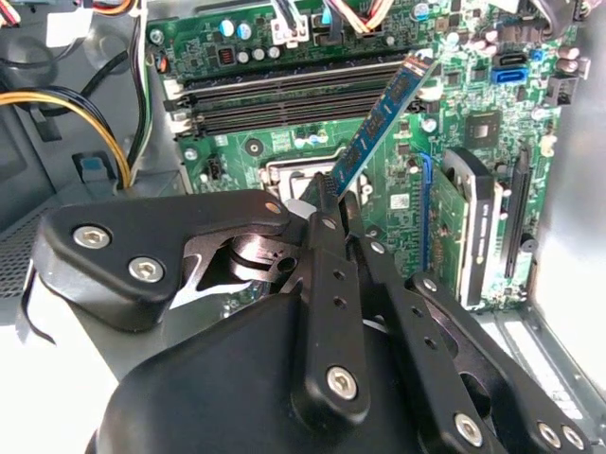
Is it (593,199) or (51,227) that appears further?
(593,199)

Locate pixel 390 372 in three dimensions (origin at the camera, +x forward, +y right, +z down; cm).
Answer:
(8.3, 2.0, 3.3)

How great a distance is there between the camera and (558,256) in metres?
0.260

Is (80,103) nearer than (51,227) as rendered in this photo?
No

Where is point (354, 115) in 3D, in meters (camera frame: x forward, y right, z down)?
(0.234, 0.033, -0.068)

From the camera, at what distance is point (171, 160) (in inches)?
10.45

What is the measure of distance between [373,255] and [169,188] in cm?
17.2

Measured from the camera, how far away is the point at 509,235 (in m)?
0.265

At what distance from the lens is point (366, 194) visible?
0.863ft

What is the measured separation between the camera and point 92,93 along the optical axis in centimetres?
24.5

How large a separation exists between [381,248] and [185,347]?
0.269 ft

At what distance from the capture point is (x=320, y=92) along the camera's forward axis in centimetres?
22.5

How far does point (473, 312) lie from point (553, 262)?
75 mm

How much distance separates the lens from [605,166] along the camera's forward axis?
206 mm

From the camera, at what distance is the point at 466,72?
0.727ft

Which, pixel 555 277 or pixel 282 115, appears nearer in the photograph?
pixel 282 115

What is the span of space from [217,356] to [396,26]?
0.207m

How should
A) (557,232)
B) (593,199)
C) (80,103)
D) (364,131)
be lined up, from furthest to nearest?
(557,232) → (593,199) → (80,103) → (364,131)

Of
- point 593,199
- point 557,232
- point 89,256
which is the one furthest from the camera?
point 557,232

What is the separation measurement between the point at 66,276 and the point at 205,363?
0.100 feet

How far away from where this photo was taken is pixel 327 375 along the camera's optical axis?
66 mm

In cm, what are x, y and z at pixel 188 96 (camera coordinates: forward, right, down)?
(22.0, -6.6, -7.5)

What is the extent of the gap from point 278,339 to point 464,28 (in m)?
0.211
